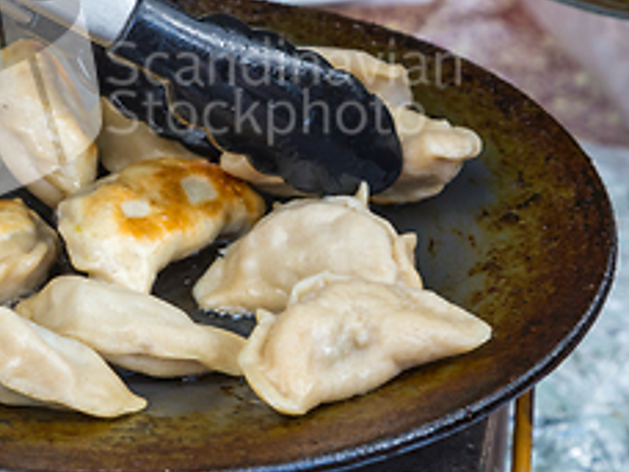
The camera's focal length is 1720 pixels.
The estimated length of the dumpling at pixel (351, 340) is 8.1 cm.
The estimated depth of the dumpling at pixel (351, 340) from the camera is 58.2 cm.
